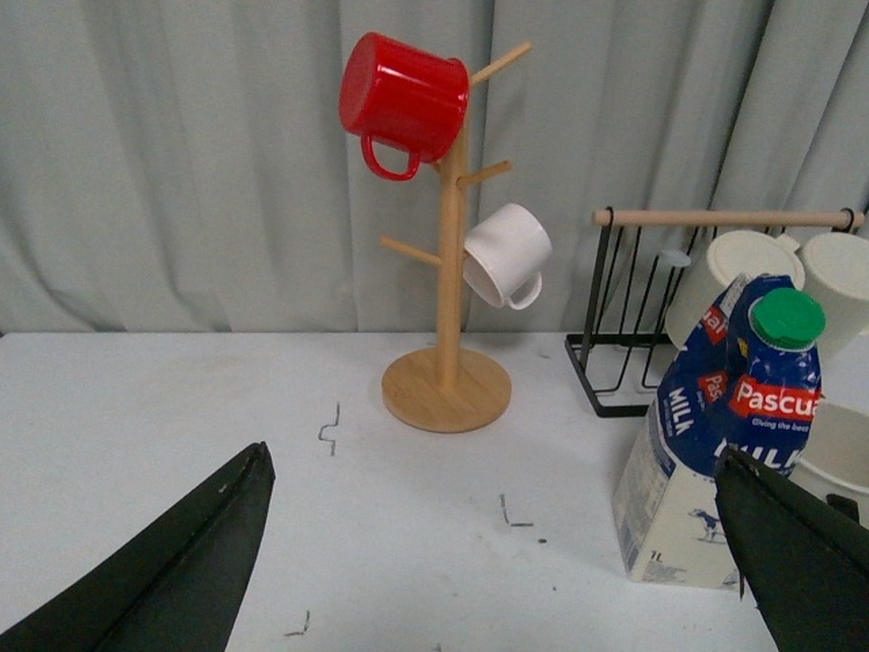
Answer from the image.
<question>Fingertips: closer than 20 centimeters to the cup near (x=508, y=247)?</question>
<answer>No.</answer>
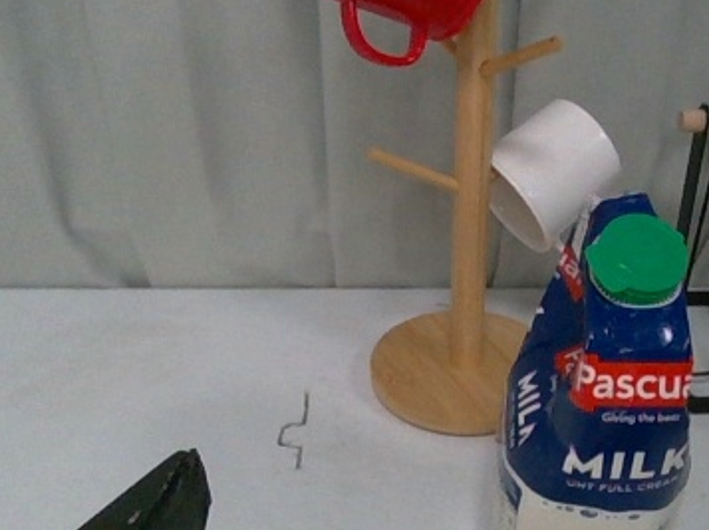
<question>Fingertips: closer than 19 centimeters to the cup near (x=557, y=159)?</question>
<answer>No.</answer>
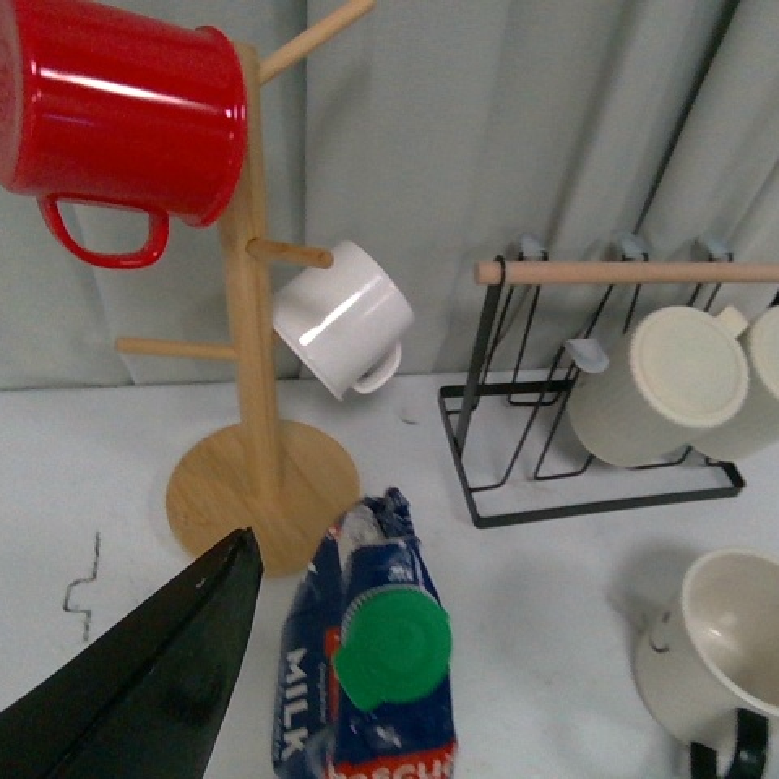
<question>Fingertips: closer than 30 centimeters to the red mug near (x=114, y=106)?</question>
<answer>Yes.</answer>
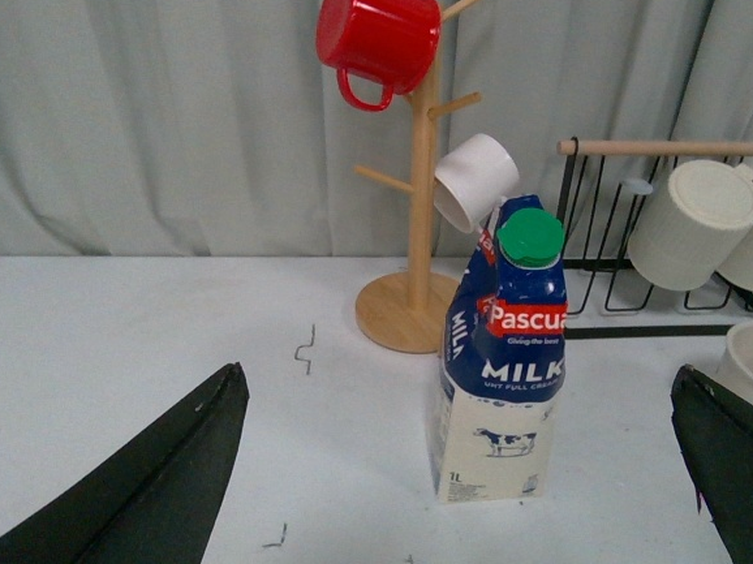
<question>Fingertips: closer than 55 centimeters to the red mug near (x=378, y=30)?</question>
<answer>Yes.</answer>
